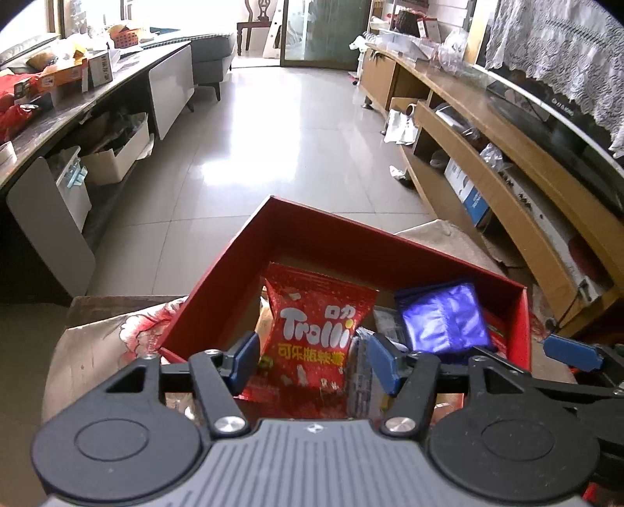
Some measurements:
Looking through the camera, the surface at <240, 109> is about 128 centimeters away.
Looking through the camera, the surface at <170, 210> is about 76 centimeters away.
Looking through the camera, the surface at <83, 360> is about 22 centimeters away.
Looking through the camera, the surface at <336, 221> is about 27 centimeters away.
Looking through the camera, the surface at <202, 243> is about 70 centimeters away.
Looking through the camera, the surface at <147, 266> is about 63 centimeters away.
